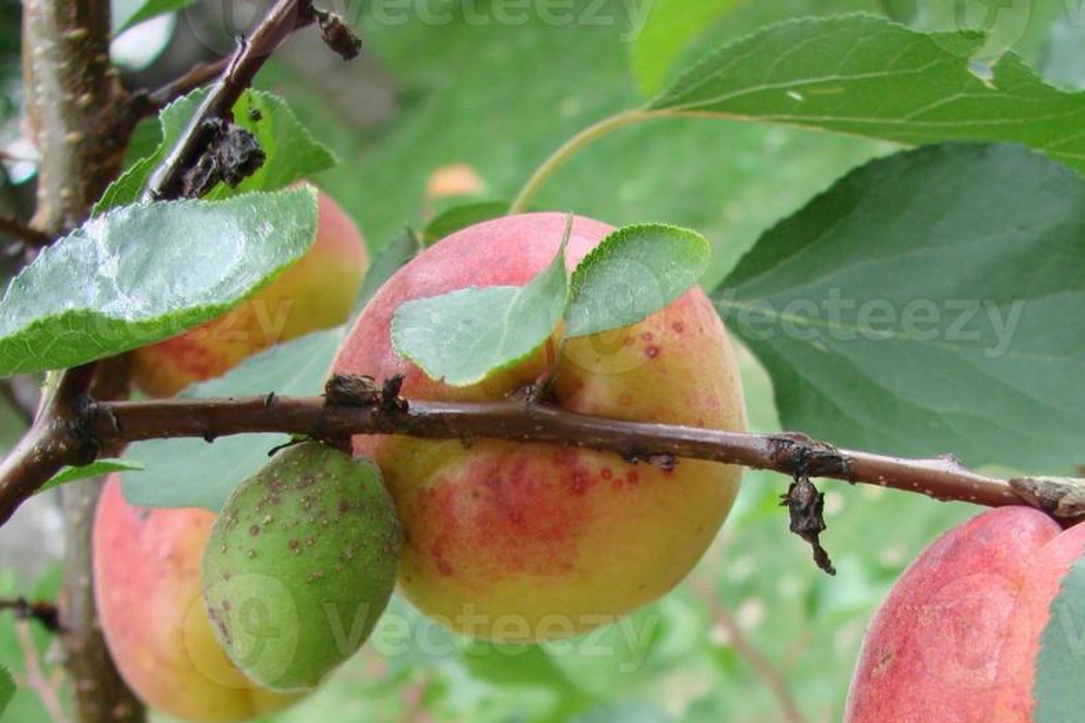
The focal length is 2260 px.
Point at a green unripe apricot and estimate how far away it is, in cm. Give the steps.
Position in the image: (300, 565)
Opposite edges: (260, 682), (339, 451)
Apparent span = sqrt((339 - 260)**2 + (682 - 451)**2) = 244 px
Actual span ~ 2.6 cm
Depth = focal length * actual span / apparent span = 2260 * 2.6 / 244 = 24.1 cm
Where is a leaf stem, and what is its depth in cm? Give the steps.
Position in the image: (573, 150)
Opposite edges: (510, 204), (651, 109)
Apparent span = sqrt((651 - 510)**2 + (204 - 109)**2) = 170 px
Actual span ~ 2.1 cm
Depth = focal length * actual span / apparent span = 2260 * 2.1 / 170 = 27.9 cm
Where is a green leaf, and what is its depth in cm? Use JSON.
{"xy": [963, 106], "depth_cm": 25.5}
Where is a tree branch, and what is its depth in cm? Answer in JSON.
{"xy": [551, 430], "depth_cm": 24.2}
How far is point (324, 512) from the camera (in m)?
0.241
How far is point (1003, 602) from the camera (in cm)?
22.9
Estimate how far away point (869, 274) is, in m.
0.268
